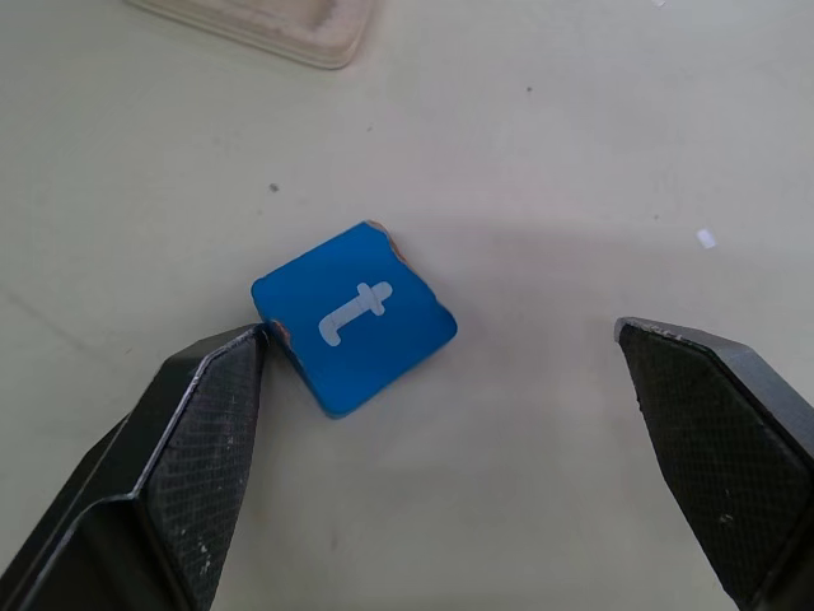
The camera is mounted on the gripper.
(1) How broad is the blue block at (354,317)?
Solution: 3.1 centimeters
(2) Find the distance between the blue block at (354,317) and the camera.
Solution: 10.0 centimeters
